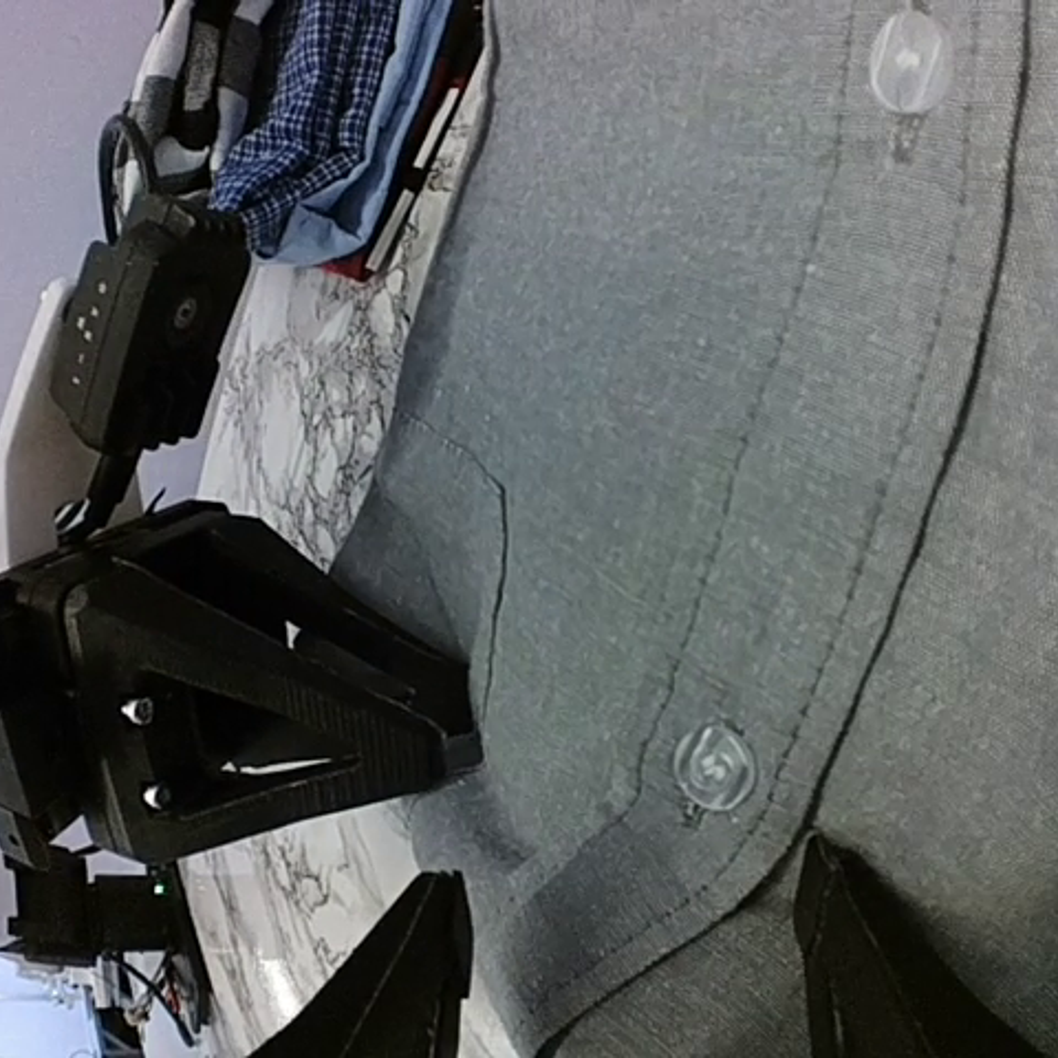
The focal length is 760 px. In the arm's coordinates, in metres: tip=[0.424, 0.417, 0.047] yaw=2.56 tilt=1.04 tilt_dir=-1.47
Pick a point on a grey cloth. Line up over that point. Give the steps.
Grey cloth: pixel (926, 468)
Spot straight below the gripper: (733, 883)
Gap right in the picture ≈ 0.038 m
Gap up in the picture ≈ 0.056 m
Picture right, in the arm's axes = (cos(yaw), sin(yaw)) = (cos(2.56), sin(2.56)) = (-0.836, 0.549)
Picture up, in the arm's axes = (-sin(yaw), cos(yaw)) = (-0.549, -0.836)
Move = gap right * picture right + gap up * picture up = 0.038 * (-0.836, 0.549) + 0.056 * (-0.549, -0.836) = (-0.063, -0.026) m
Goal = tip + move = (0.424, 0.417) + (-0.063, -0.026) = (0.361, 0.391) m
Length of the move = sqrt((-0.063)^2 + (-0.026)^2) = 0.068 m
Already lined up (within 0.02 m)? 0.068 >= 0.02, so no
